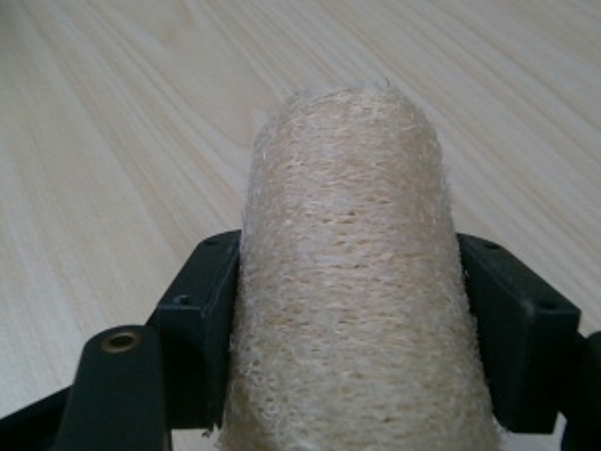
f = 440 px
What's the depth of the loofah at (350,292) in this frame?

It's 61 mm away.

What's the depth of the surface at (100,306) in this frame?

It's 150 mm away.

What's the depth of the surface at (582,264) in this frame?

It's 157 mm away.

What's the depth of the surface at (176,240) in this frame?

It's 162 mm away.

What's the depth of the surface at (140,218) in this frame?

It's 167 mm away.

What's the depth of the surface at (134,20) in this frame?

It's 225 mm away.

